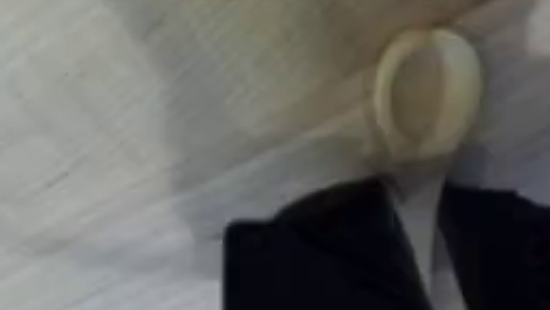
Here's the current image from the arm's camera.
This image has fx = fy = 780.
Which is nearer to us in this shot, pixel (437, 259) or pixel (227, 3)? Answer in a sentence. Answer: That would be pixel (227, 3).
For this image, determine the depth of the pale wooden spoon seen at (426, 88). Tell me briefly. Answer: About 19.1 centimeters.
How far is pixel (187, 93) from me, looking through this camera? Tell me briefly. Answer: 19.1 centimeters from the camera.
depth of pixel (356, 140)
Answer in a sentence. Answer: Its depth is about 20.1 centimeters.
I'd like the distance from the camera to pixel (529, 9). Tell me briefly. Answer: Roughly 18.6 centimeters.
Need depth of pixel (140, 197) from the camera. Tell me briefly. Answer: About 20.6 centimeters.
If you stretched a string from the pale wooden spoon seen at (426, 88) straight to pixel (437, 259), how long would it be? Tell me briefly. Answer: Best guess: 5.7 centimeters.
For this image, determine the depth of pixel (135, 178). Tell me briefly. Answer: Close to 20.3 centimeters.
